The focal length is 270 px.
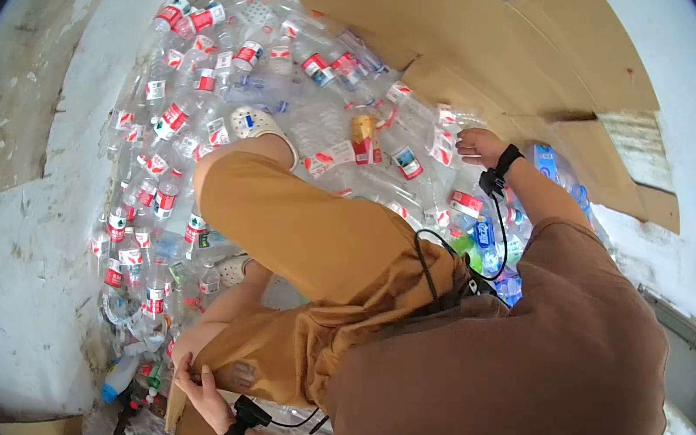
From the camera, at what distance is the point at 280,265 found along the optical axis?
34.2 cm

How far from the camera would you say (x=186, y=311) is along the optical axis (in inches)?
29.50

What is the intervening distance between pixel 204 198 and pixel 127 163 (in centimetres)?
53.8

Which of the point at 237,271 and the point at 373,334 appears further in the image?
the point at 237,271

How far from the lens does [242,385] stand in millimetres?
378

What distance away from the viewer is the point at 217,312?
51.0 centimetres

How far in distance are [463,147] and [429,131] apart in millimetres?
248

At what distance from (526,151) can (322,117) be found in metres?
0.674

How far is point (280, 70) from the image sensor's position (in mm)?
578

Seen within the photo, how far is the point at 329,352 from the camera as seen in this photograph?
352 millimetres

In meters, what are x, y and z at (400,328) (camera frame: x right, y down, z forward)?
(0.067, 0.140, 0.314)

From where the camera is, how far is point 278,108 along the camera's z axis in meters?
0.676

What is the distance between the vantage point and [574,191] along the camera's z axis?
655 mm

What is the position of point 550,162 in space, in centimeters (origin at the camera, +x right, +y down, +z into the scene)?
(62.7, -17.5, 64.7)

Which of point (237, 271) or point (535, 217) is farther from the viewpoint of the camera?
point (237, 271)

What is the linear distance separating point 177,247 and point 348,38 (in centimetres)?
78.0

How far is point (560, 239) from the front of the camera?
0.668 feet

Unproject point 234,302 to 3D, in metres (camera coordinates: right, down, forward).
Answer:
(-0.266, 0.197, 0.566)

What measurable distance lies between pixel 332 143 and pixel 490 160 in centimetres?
43.8

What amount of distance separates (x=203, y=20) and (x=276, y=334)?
0.748m
